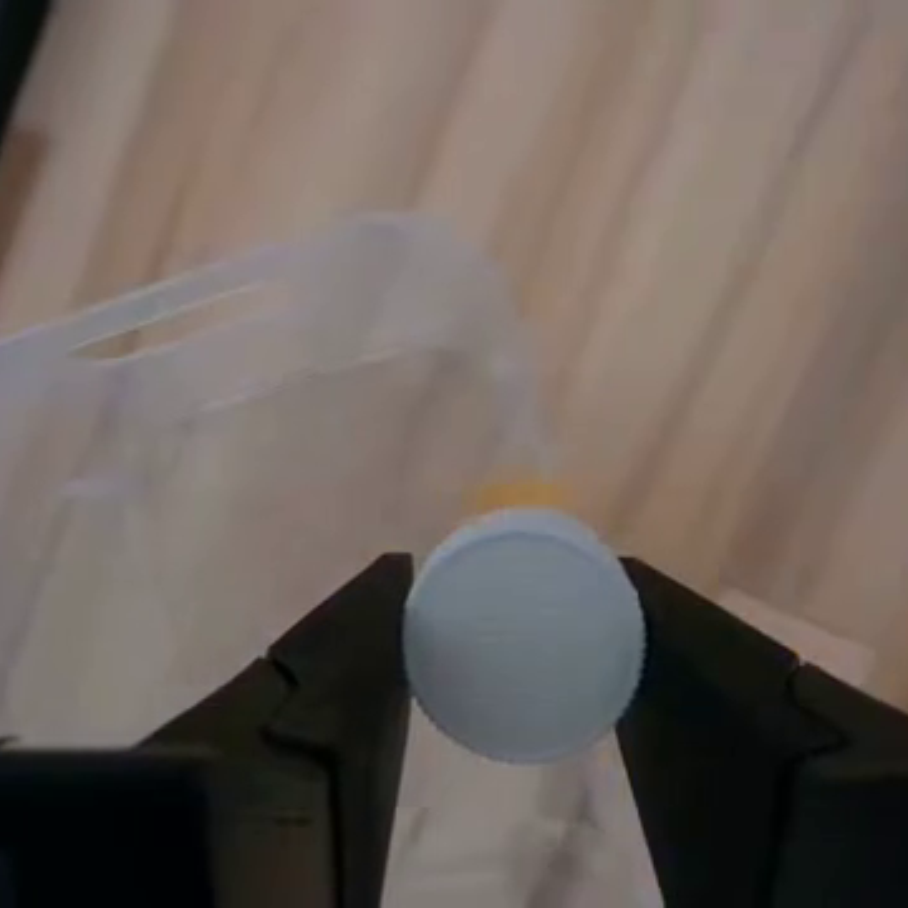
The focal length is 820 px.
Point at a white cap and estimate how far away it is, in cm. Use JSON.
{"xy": [525, 639], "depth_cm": 8.6}
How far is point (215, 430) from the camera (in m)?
0.240
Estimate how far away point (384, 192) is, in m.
0.232
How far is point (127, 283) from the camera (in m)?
0.245
